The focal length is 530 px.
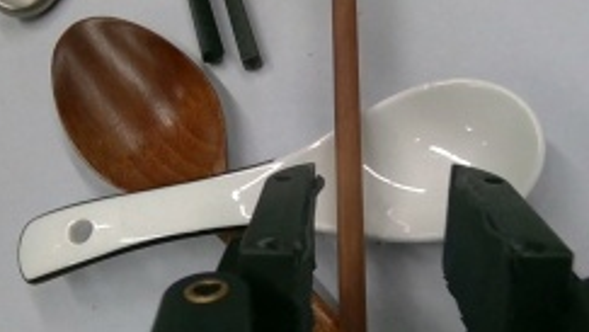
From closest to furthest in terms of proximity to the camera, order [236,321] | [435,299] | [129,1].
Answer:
1. [236,321]
2. [435,299]
3. [129,1]

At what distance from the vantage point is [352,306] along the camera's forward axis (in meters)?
0.100

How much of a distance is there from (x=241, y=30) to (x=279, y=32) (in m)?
0.013

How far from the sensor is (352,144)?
132 mm

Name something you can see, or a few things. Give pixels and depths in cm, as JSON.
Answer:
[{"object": "brown wooden chopstick", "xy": [345, 95], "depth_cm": 13.3}, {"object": "white ceramic spoon", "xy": [422, 153], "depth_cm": 13.7}, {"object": "wooden spoon", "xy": [139, 100], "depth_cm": 15.2}]

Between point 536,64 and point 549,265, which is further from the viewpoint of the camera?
point 536,64

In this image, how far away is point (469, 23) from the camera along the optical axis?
16.2 cm

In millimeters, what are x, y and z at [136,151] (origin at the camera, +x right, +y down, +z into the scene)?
(-43, -4, 148)

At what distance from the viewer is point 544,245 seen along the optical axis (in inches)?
2.63

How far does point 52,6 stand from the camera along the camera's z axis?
0.192 m

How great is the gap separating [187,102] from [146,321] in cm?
6.0

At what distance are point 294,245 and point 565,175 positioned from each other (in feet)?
0.311

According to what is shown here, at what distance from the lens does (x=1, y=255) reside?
152mm

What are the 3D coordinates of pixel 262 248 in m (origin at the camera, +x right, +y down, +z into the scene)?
(-0.004, 0.012, 0.076)

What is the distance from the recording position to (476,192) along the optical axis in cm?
8.2

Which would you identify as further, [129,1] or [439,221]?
[129,1]

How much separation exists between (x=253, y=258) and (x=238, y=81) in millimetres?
101

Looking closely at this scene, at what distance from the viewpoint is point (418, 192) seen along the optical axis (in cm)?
13.4
